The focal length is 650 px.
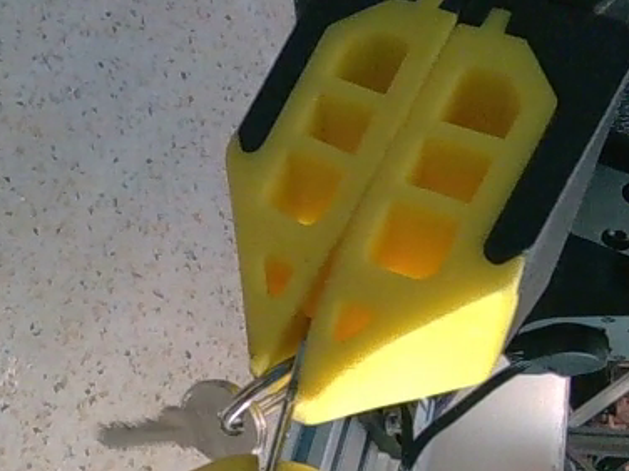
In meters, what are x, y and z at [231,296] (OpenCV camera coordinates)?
(-0.038, 0.028, 0.293)

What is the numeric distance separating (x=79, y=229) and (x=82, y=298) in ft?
0.078

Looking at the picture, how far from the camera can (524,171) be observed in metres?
0.093

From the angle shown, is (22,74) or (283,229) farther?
(22,74)

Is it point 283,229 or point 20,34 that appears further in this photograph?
point 20,34

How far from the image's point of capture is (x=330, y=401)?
3.87 inches

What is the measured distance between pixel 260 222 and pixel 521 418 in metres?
0.690

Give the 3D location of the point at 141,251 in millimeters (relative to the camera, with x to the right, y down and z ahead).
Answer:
(-67, 6, 246)

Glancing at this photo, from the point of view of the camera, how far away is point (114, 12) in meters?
0.246

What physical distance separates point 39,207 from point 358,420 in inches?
9.71

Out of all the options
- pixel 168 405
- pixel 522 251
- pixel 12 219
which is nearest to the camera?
pixel 522 251

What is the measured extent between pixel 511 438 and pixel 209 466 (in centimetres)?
65.6

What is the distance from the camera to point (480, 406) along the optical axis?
0.598 meters

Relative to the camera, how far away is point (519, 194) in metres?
0.092

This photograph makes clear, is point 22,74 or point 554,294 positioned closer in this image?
point 22,74

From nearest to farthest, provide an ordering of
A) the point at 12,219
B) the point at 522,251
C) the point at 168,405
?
the point at 522,251
the point at 12,219
the point at 168,405

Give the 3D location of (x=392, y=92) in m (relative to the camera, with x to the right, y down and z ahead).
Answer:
(0.012, -0.022, 0.103)

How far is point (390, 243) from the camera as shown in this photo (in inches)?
3.90

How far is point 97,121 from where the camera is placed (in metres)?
0.232

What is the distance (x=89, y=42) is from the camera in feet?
0.764

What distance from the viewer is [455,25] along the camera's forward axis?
0.104 m

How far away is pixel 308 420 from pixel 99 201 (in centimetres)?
15.5

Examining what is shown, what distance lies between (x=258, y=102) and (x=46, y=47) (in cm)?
14.1
